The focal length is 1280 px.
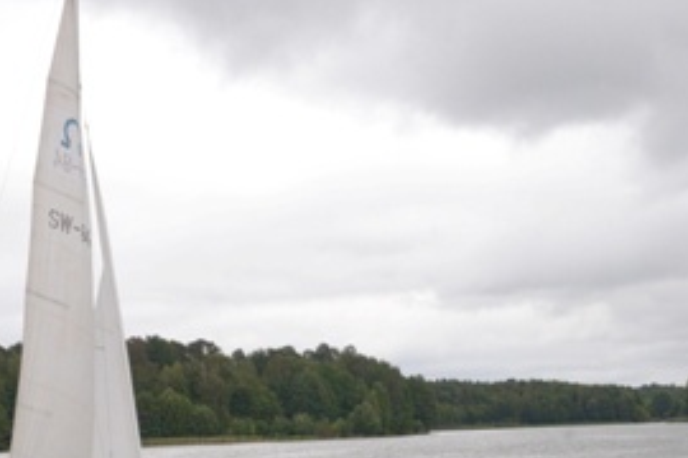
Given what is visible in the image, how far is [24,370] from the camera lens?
22.3 m

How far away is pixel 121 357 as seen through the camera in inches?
953

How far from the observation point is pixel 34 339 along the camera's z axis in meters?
22.2

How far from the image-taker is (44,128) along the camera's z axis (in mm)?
22251
